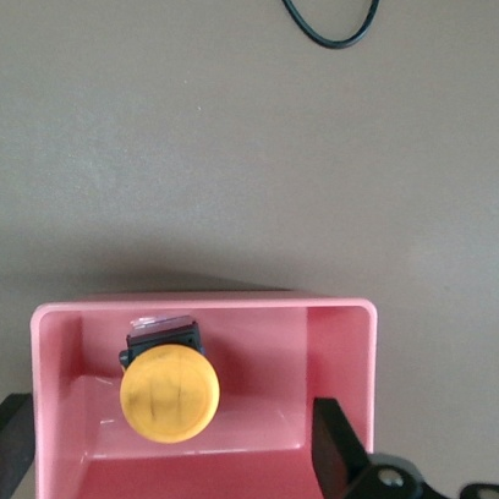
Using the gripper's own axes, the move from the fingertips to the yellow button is 0.004 metres left, 0.000 metres up and 0.020 metres forward.
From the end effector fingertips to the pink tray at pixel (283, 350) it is 0.119 metres.
